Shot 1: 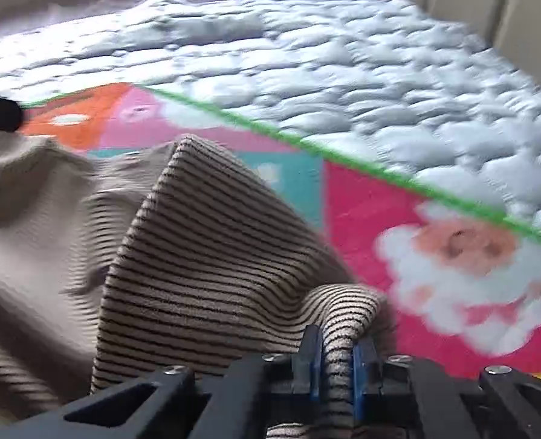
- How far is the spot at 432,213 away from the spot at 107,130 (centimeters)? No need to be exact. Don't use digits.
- twenty-three centimetres
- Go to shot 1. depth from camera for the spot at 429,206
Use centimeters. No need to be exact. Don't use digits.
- twenty-four centimetres
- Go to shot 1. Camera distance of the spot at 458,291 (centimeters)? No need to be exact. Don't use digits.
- twenty centimetres
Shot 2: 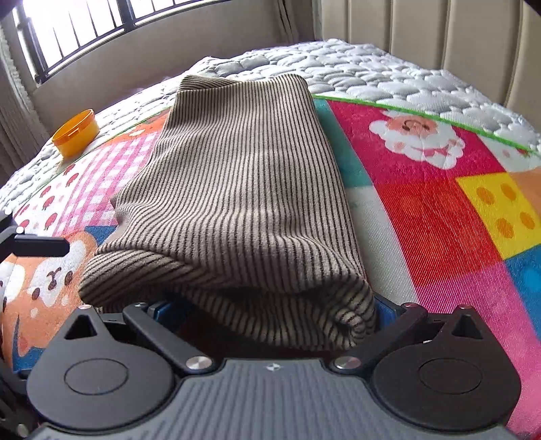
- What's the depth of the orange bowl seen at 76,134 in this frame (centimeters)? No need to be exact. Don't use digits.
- thirty-nine centimetres
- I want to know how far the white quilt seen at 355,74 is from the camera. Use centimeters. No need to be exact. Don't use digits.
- forty-one centimetres
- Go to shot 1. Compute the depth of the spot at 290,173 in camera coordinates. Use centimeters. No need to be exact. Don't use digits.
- twenty-six centimetres
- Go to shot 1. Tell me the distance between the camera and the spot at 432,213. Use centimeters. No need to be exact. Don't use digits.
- twenty-three centimetres
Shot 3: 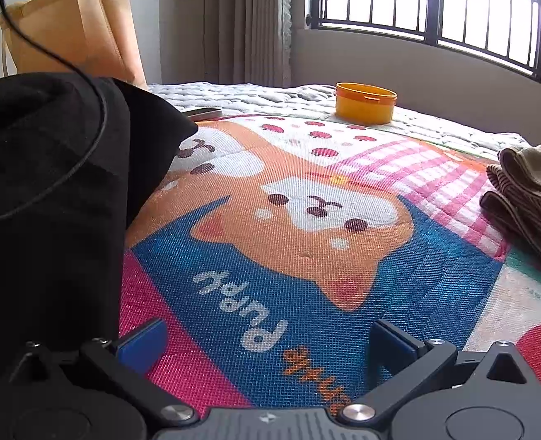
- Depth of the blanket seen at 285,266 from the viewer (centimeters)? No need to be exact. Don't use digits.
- eighteen centimetres
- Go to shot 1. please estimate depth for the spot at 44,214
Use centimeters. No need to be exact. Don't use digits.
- nineteen centimetres
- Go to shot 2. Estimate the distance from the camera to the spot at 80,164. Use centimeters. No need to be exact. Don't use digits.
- thirty-four centimetres
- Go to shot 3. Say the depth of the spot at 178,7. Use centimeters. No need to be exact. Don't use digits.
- one hundred fifty-four centimetres
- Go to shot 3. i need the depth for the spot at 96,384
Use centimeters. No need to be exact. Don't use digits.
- seven centimetres
